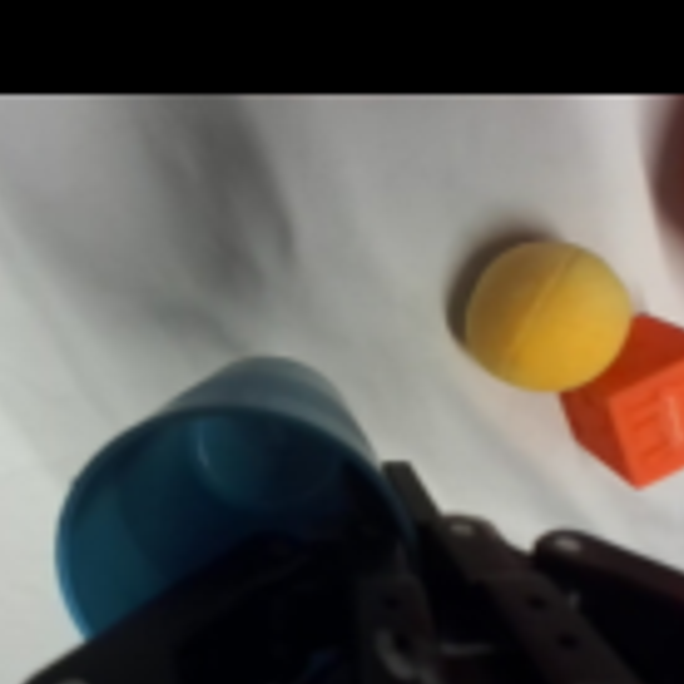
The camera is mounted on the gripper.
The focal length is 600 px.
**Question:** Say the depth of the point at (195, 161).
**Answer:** 10.7 inches.

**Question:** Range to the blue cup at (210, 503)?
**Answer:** 7.1 inches.

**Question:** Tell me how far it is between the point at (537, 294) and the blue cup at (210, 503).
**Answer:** 6.4 inches.

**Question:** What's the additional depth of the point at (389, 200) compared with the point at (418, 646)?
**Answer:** 8.4 inches.

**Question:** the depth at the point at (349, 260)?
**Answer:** 11.7 inches.

